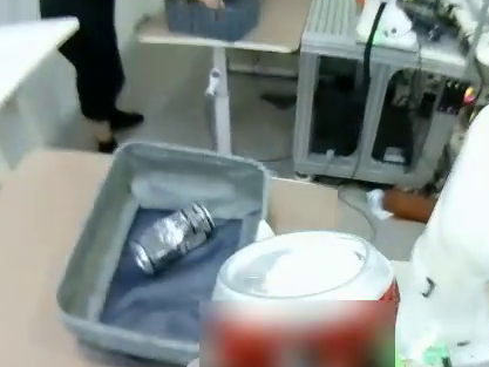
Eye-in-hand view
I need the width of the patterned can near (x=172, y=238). 60 millimetres.
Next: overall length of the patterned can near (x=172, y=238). 120 millimetres.
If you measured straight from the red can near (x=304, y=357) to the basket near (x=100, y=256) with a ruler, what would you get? 519 millimetres.
